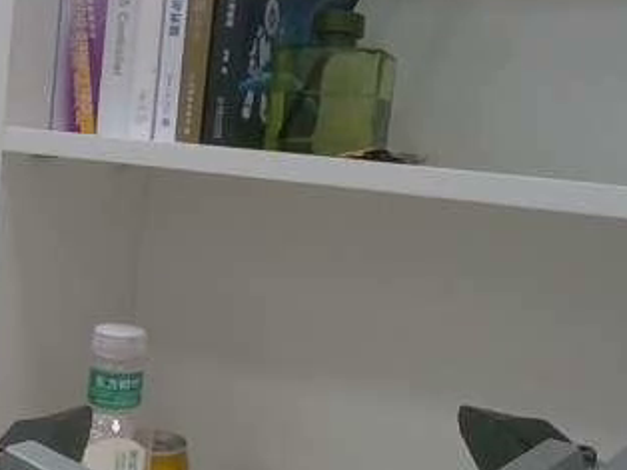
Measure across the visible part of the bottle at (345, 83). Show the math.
True size ≈ 9.4 cm
Opposite edges: (273, 77), (392, 88)
Size in pixels = √((392 − 273)² + (88 − 77)²) = 120 px
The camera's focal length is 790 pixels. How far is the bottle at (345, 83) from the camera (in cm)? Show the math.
Distance = focal length × true size ÷ size in pixels = 790 × 9.4 ÷ 120 = 61.9 cm
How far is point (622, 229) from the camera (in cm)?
65.7
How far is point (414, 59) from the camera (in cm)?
71.1
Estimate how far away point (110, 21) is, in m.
0.615
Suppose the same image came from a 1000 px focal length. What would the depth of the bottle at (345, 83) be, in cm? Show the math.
Distance = focal length × true size ÷ size in pixels = 1000 × 9.4 ÷ 120 = 78.3 cm
